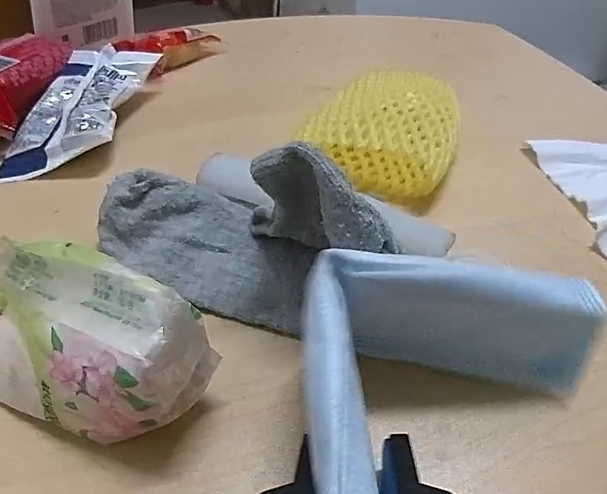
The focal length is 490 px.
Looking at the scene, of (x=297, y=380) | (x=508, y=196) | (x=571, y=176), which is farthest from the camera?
(x=571, y=176)

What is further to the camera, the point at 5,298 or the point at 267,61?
the point at 267,61

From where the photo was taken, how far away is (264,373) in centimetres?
14.7

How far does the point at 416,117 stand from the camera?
234 millimetres

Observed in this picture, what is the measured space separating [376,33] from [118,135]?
27.7cm

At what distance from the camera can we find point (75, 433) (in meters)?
0.12

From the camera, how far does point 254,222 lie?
186 mm

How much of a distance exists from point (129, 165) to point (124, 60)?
98 millimetres

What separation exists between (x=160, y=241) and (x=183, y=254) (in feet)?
0.04

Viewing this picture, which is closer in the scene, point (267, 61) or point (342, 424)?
point (342, 424)

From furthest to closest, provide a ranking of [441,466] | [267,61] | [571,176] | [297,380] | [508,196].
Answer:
[267,61]
[571,176]
[508,196]
[297,380]
[441,466]

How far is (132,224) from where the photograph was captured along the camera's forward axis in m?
0.18

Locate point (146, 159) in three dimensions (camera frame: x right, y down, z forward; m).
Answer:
(-0.081, -0.046, 0.241)

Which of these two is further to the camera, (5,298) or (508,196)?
(508,196)

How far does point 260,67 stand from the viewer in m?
0.34

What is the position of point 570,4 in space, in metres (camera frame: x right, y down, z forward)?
(1.051, -1.055, 1.630)

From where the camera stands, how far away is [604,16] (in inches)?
67.06

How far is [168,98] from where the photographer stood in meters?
0.30

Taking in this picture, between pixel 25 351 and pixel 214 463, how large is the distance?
0.204 ft

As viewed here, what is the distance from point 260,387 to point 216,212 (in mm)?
72

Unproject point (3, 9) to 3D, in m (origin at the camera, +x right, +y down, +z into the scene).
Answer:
(-1.289, -1.063, 1.629)

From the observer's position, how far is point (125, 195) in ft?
0.58
